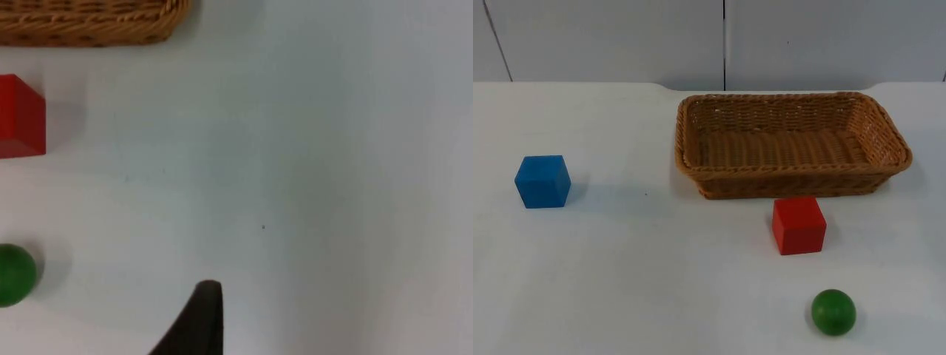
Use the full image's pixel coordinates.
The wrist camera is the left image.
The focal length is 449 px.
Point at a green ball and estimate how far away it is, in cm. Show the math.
Location: (14, 275)
Endpoints: (20, 246), (20, 301)
Apparent span = 301 - 246 = 55 px
True span ~ 3.9 cm
Depth = focal length * true span / apparent span = 449 * 3.9 / 55 = 31.8 cm
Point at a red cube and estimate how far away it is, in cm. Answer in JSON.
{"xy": [20, 118], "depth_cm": 32.6}
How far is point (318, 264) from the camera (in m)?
0.345
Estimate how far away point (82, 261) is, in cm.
35.0
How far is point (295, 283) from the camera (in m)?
0.342
